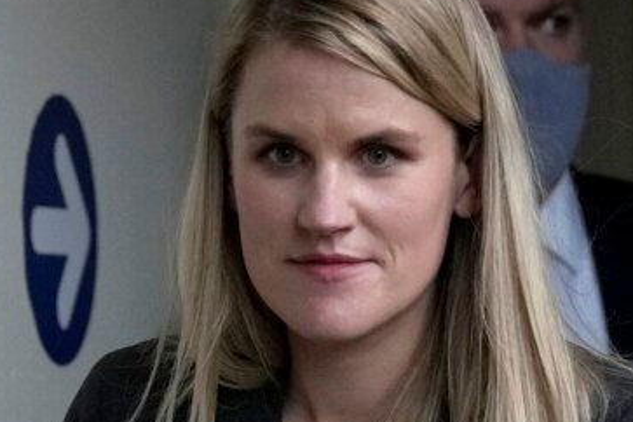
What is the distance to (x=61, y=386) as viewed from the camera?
5.62 meters

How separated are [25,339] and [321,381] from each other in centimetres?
150

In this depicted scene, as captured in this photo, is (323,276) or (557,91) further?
(557,91)

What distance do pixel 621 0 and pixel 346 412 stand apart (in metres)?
6.41

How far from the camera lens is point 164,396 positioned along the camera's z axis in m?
4.01

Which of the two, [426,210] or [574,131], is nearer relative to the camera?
[426,210]

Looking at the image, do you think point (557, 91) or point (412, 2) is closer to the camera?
point (412, 2)

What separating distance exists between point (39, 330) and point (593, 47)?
16.2 feet

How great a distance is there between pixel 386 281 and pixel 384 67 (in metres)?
0.21

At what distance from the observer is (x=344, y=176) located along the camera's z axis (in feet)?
11.6

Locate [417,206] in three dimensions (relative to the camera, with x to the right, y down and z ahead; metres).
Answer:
(0.09, 0.00, 3.58)

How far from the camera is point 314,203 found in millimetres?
3528

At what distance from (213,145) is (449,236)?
264 millimetres

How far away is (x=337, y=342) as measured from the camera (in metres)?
3.82

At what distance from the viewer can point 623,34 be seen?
10.2 meters

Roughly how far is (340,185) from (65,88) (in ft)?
6.98

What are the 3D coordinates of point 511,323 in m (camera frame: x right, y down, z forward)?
(0.18, 0.10, 3.73)

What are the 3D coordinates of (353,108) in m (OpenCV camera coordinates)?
(0.03, -0.09, 3.52)

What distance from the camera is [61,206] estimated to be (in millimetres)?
5560

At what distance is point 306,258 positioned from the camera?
360cm

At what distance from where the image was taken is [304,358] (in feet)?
12.9
